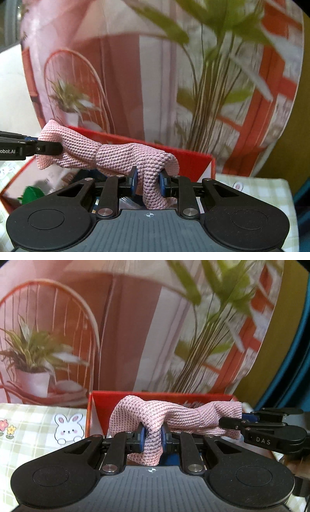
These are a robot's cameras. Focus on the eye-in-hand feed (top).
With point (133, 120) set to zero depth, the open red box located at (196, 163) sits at -23 cm.
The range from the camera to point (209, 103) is 34 cm.
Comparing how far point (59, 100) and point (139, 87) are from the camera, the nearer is point (139, 87).
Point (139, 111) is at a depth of 42 cm.
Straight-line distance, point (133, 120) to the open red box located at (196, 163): 27 cm.
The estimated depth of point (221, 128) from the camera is 36 cm.
